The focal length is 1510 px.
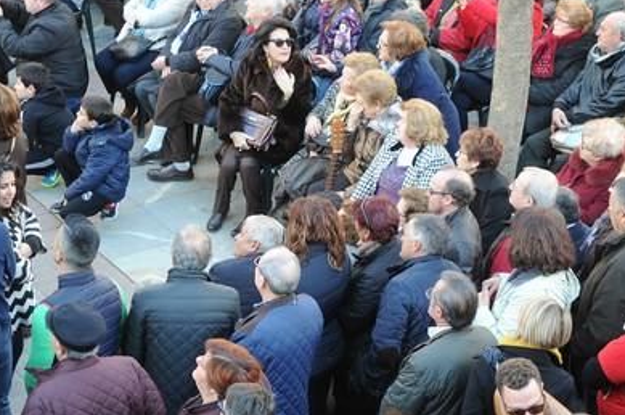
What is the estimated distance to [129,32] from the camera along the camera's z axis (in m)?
10.5

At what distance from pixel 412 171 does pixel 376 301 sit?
1.31m

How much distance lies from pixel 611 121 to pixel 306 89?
2.02 m

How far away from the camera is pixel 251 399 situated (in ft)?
17.6

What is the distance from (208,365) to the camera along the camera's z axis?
5.74 meters

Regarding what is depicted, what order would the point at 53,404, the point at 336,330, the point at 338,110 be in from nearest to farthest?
the point at 53,404, the point at 336,330, the point at 338,110

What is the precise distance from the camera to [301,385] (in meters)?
6.39

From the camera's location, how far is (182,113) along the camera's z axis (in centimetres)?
1002

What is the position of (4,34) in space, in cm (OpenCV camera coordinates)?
(-207, -116, 1022)

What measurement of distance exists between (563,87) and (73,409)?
467cm

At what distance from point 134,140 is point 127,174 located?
0.99 metres

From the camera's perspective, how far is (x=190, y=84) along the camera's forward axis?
9.93 m

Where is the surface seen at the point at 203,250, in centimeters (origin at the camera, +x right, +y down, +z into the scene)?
(-47, 18, 655)

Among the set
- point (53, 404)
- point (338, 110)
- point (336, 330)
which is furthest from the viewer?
point (338, 110)

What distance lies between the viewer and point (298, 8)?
10.2 metres

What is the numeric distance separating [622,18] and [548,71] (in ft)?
2.62

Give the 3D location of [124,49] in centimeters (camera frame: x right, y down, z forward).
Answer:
(-129, -108, 1041)

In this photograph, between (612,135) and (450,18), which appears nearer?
(612,135)

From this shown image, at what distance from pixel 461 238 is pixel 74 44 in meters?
3.86

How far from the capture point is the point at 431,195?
7268 mm

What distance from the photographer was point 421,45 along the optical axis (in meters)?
8.80

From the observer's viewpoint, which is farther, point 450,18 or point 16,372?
point 450,18

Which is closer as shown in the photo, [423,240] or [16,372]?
[423,240]
